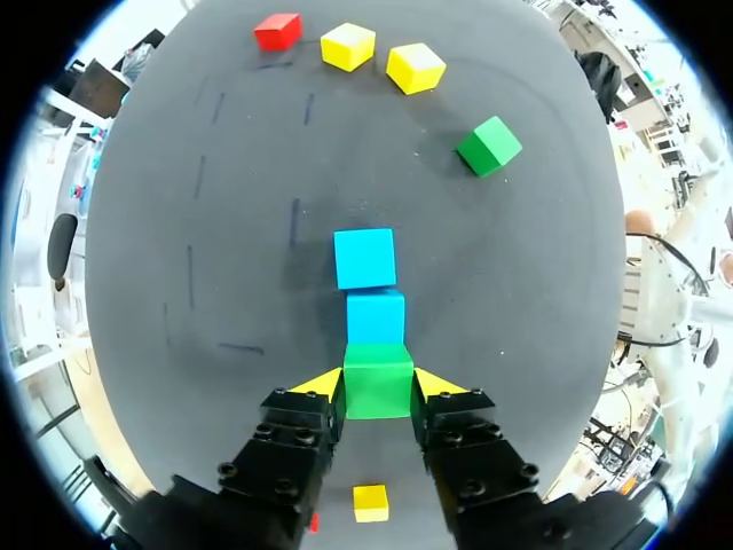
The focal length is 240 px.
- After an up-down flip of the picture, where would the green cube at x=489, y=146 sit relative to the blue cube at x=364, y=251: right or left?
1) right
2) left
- 1
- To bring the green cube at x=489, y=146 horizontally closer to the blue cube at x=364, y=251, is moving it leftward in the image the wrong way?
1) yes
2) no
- 2
